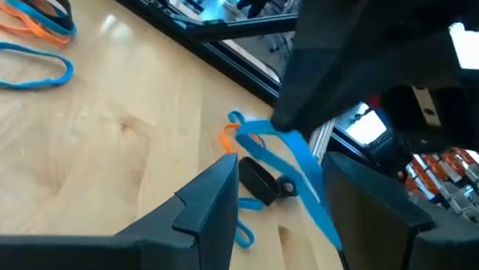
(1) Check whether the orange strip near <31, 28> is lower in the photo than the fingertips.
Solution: No
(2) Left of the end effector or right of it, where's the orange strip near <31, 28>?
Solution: Left
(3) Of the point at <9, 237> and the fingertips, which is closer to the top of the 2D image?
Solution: The fingertips
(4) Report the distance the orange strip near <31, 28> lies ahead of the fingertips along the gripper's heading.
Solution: 17.0 cm
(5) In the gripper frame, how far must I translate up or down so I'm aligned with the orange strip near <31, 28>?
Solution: Up: 3.4 cm
